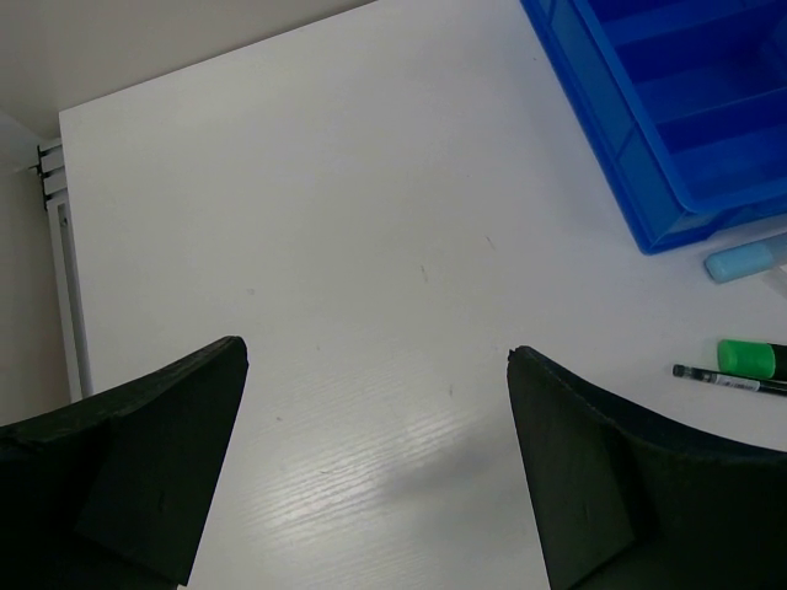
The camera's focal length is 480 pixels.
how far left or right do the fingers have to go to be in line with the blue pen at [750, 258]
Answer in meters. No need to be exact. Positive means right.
0.29
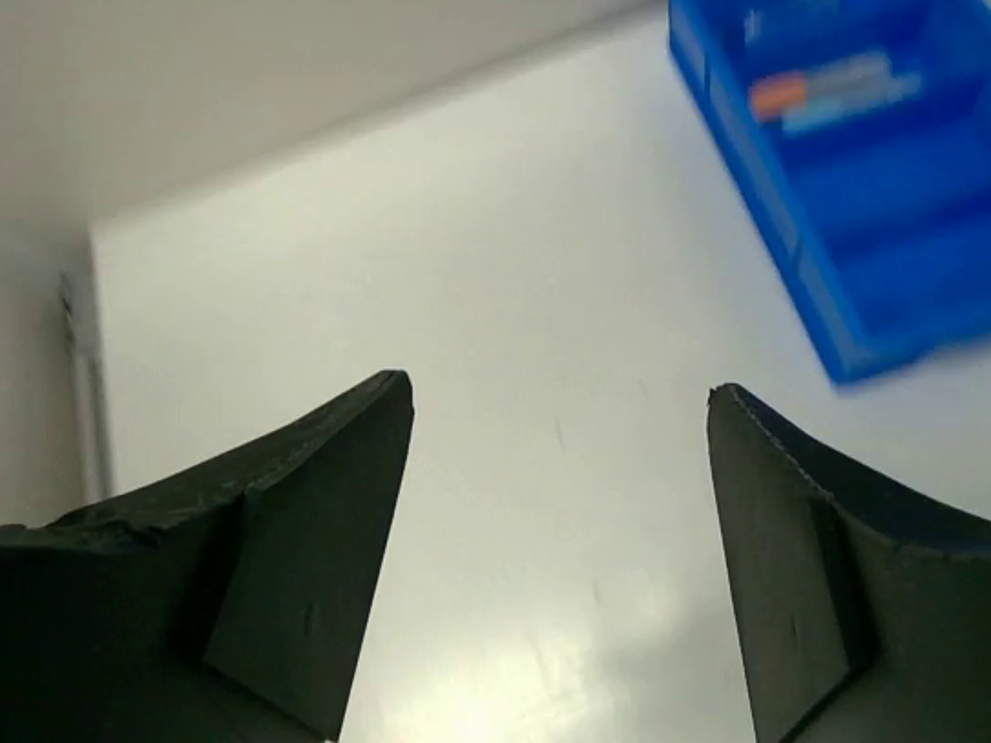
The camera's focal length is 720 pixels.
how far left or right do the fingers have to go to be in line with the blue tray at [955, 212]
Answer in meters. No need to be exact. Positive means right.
0.26
